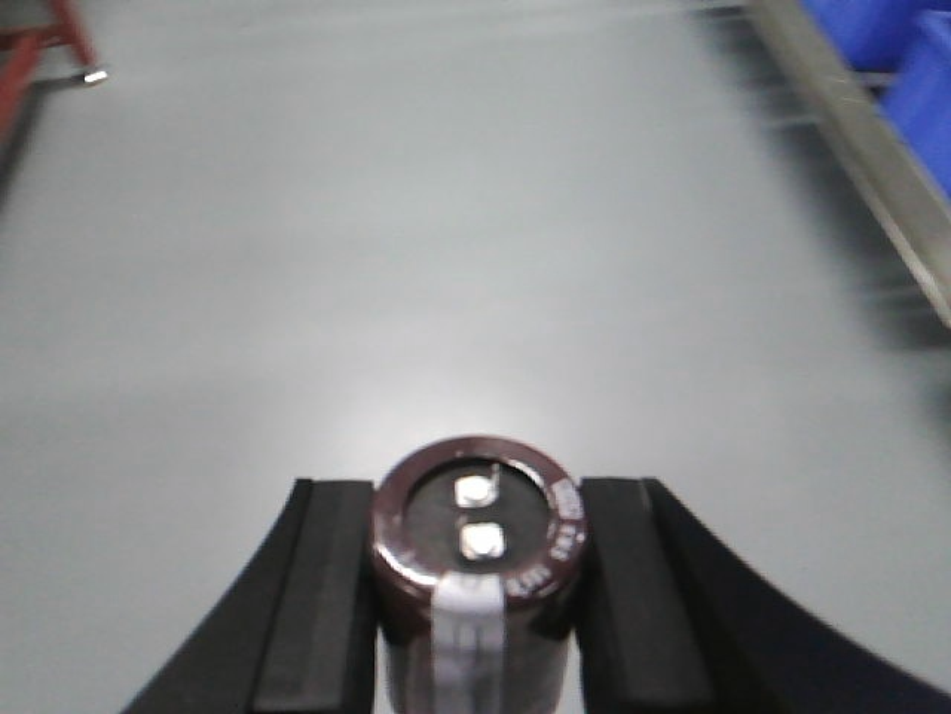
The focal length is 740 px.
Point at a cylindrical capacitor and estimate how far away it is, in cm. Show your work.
Location: (479, 543)
Edge pixels: (378, 574), (577, 574)
Apparent size = 577 − 378 = 199 px
Physical size ≈ 2.9 cm
Depth = focal length × physical size / apparent size = 740 × 2.9 / 199 = 10.8 cm
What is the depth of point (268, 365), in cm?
139.6
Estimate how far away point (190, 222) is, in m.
1.635
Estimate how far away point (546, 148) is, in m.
1.731
